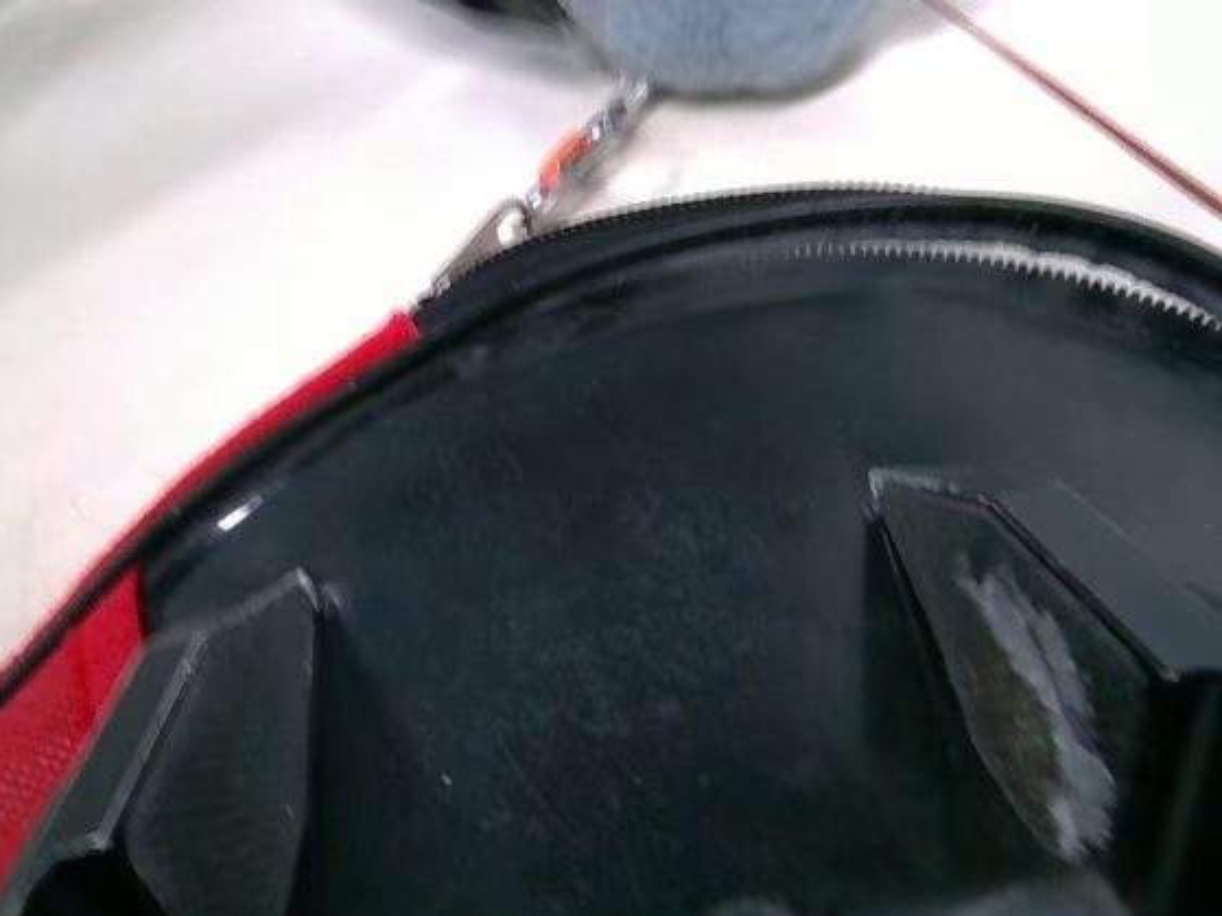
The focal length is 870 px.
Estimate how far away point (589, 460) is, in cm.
11.1
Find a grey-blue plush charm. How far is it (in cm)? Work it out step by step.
Location: (694, 44)
Endpoints: (597, 47), (855, 47)
Apparent span = 855 − 597 = 258 px
Actual span ≈ 4.8 cm
Depth = focal length × actual span / apparent span = 870 × 4.8 / 258 = 16.2 cm
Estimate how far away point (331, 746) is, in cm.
9.9
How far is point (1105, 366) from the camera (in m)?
0.11
